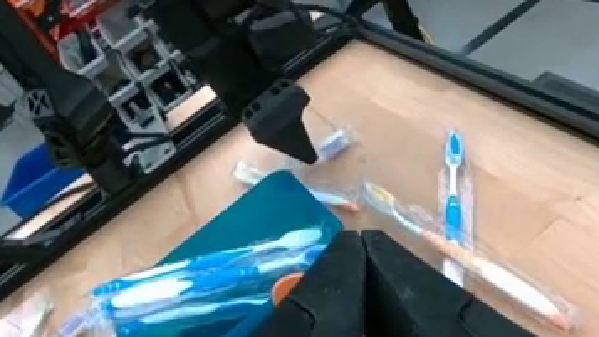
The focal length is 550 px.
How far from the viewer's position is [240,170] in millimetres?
627

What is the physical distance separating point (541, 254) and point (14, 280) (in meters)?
0.621

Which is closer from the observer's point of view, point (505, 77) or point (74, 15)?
point (505, 77)

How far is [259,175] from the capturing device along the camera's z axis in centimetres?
59.7

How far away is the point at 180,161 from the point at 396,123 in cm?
30.2

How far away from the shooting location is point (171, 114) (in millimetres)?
835

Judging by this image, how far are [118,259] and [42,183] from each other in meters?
1.761

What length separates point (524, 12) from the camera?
2.117 meters

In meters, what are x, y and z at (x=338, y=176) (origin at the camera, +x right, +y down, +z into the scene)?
(0.038, 0.008, 0.530)

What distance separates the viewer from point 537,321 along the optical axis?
1.080 feet

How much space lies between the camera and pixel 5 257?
676 millimetres

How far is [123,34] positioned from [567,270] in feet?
6.837

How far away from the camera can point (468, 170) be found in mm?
448

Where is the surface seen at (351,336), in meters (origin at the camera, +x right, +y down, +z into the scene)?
(0.006, 0.020, 0.065)

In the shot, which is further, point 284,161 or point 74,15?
point 74,15

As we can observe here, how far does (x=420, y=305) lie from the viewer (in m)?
0.072

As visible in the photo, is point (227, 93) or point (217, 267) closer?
point (217, 267)

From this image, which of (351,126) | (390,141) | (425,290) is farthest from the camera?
(351,126)

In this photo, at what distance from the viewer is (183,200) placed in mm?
645

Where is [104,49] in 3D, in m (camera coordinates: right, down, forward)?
(-0.756, -0.464, 2.111)

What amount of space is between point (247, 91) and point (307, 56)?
253 mm

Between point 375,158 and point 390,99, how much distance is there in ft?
0.294

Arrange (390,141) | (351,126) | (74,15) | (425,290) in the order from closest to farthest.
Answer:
(425,290) → (390,141) → (351,126) → (74,15)
